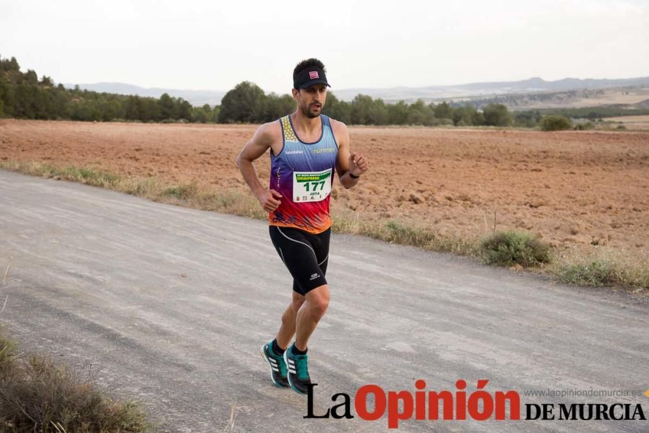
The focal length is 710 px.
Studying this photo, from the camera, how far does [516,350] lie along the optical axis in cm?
607

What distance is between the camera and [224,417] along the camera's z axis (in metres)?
4.59

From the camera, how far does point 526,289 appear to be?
845 cm

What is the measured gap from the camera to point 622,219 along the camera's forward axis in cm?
1516

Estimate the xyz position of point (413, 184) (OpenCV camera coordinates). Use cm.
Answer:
(263, -96, 2114)

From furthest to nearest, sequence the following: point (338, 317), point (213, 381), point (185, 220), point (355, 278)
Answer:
point (185, 220)
point (355, 278)
point (338, 317)
point (213, 381)

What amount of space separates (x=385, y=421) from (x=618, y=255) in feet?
19.2

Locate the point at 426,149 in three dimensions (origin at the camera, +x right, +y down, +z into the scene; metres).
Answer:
(5.21, -3.41, 36.31)

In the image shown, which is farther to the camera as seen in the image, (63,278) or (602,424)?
(63,278)

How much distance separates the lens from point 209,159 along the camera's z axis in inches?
1114

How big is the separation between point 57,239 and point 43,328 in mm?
4630

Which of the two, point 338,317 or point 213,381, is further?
point 338,317

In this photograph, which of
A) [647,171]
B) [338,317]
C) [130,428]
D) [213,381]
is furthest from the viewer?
[647,171]

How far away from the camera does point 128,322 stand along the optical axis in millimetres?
6617

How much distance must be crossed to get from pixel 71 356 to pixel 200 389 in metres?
1.23

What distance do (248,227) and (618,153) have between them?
83.6 ft

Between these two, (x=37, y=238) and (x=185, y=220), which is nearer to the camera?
(x=37, y=238)

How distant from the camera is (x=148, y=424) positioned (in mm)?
4340

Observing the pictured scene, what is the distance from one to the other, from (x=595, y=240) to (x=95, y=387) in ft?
30.9

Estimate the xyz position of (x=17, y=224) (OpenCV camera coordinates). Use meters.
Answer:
(-5.05, 0.13, 11.75)

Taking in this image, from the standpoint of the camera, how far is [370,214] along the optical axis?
49.4 feet

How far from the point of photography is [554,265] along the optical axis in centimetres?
930

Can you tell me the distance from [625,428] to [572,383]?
78 centimetres
